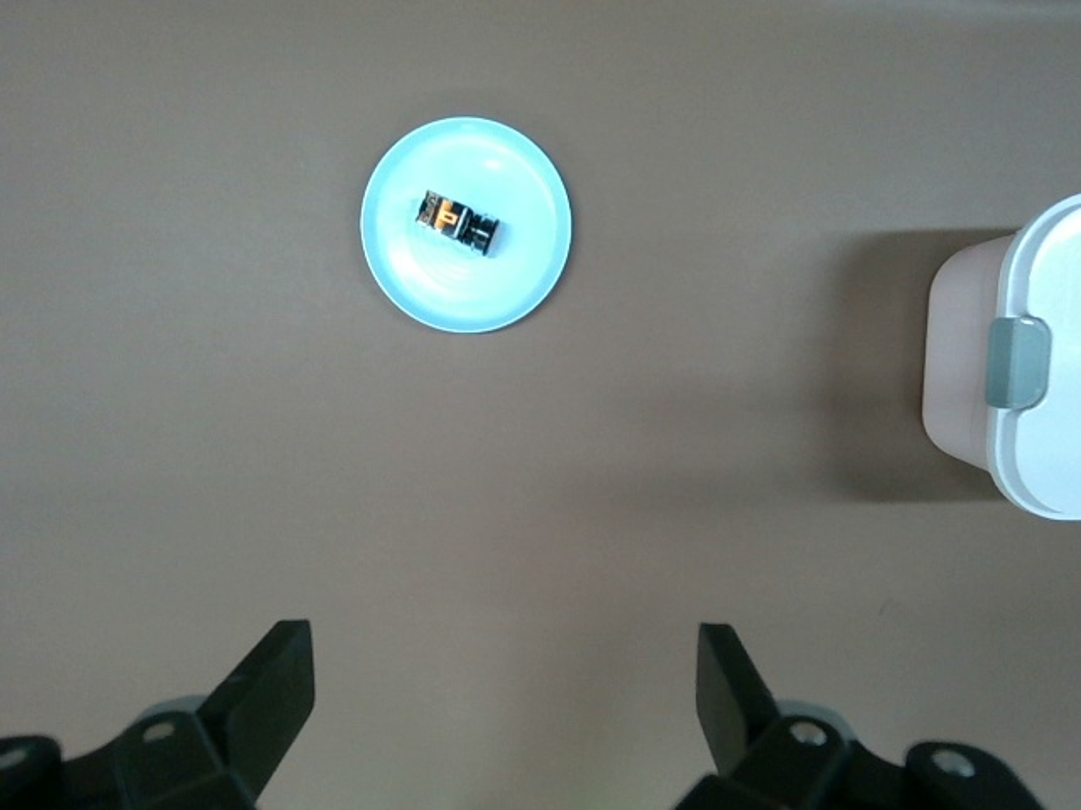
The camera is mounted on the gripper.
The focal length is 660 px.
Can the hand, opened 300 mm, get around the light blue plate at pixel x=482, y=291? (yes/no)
Yes.
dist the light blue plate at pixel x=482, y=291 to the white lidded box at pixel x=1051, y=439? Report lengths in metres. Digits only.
0.460
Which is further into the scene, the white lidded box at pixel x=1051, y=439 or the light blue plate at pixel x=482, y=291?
light blue plate
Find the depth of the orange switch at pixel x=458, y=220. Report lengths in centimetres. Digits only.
55.4
